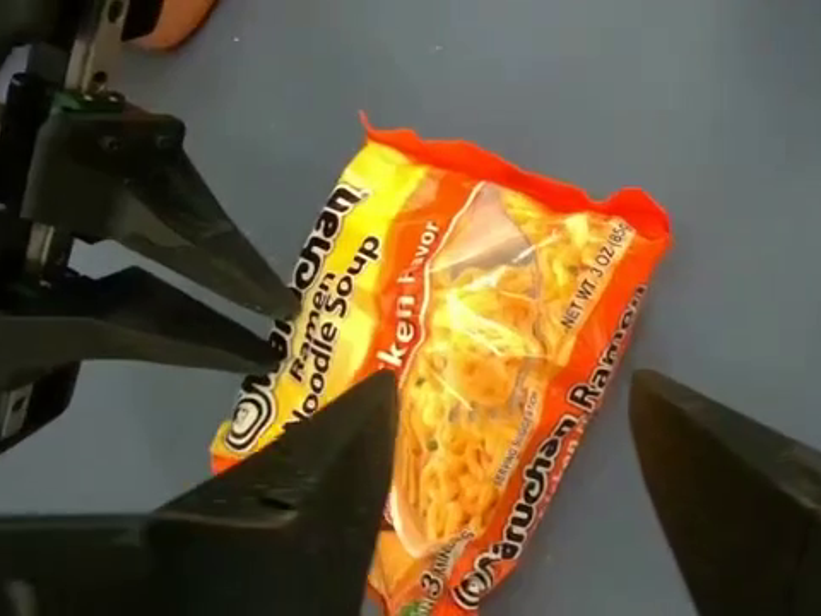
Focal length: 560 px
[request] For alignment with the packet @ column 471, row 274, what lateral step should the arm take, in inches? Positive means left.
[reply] 0.4
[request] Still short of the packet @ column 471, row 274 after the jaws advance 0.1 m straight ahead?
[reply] no
